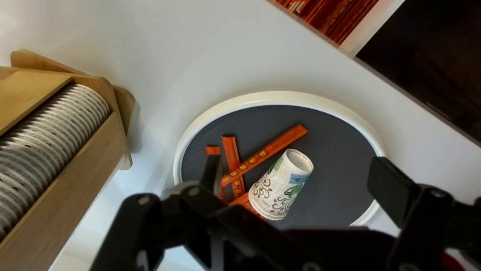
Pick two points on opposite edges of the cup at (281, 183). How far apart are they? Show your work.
Real size ≈ 7.1 cm
Endpoints: (265, 173), (297, 194)
Size in pixels = √((297 - 265)² + (194 - 173)²) = 38 px
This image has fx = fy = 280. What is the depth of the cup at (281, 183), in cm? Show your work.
Depth = focal length · real size / size in pixels = 280 · 7.1 / 38 = 52.3 cm
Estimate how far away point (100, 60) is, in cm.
48.6
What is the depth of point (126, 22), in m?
0.44
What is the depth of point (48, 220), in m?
0.36
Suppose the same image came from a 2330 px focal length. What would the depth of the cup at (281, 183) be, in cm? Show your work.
Depth = focal length · real size / size in pixels = 2330 · 7.1 / 38 = 435.3 cm
